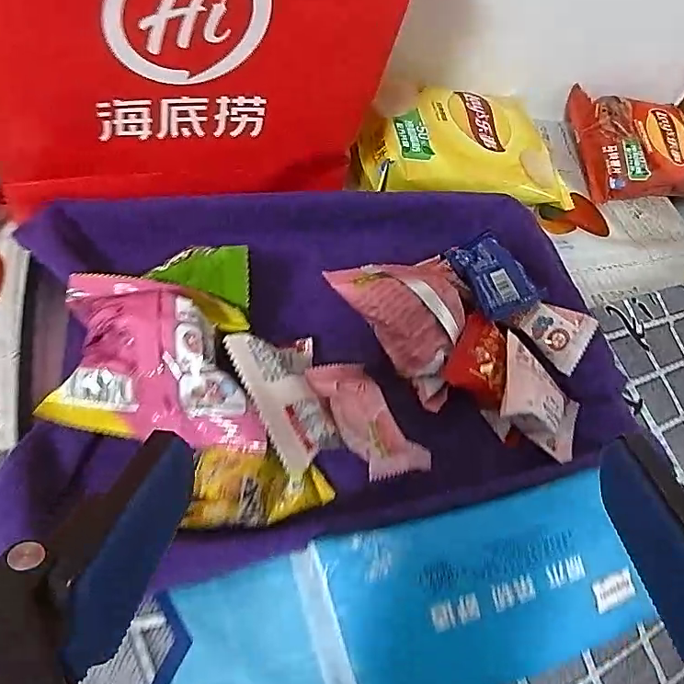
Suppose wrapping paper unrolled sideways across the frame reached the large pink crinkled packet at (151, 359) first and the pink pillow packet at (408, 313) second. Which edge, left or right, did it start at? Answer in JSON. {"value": "left"}
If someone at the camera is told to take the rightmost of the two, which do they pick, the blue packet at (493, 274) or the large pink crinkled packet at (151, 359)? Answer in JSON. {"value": "the blue packet"}
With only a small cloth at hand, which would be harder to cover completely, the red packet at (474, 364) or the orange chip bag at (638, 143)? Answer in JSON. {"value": "the orange chip bag"}
